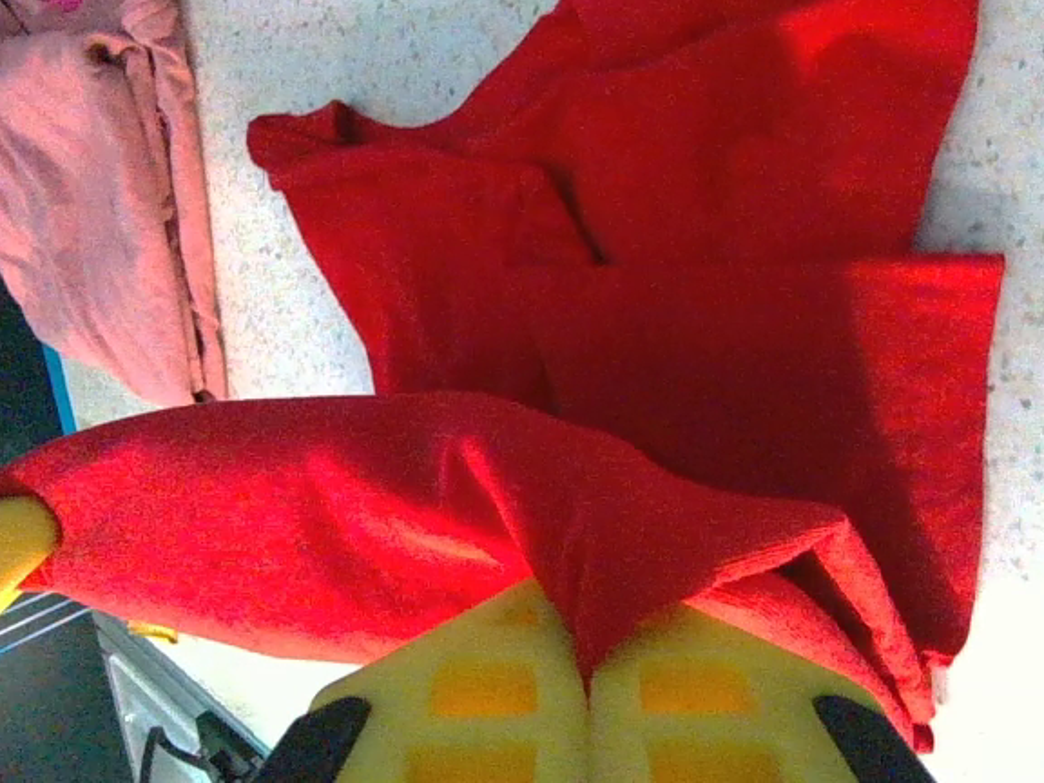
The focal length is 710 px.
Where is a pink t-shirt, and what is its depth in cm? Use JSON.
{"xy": [96, 222], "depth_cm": 39.0}
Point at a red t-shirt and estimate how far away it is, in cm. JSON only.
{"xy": [776, 347], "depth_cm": 19.5}
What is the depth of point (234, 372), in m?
0.40
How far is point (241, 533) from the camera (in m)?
0.18
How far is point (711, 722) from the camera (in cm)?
6.2
